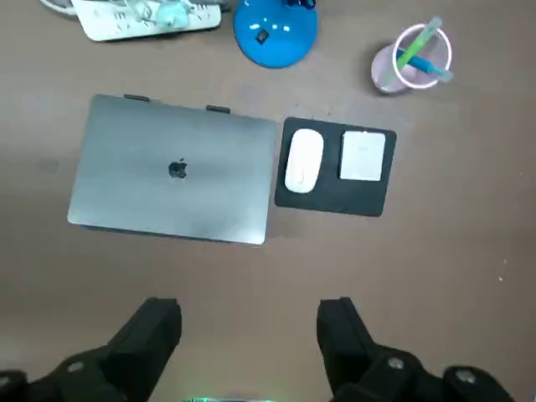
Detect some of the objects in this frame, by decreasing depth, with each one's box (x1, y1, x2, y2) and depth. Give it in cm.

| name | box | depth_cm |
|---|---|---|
| black mouse pad | [275, 117, 396, 216] | 60.3 |
| white computer mouse | [285, 129, 324, 193] | 56.1 |
| blue lamp base | [234, 0, 317, 68] | 52.9 |
| white pen cup | [371, 23, 452, 95] | 52.4 |
| silver laptop | [68, 95, 278, 245] | 51.5 |
| white power strip | [72, 0, 221, 41] | 49.1 |
| blue marker | [396, 49, 453, 82] | 48.3 |
| green marker | [397, 17, 442, 70] | 45.4 |

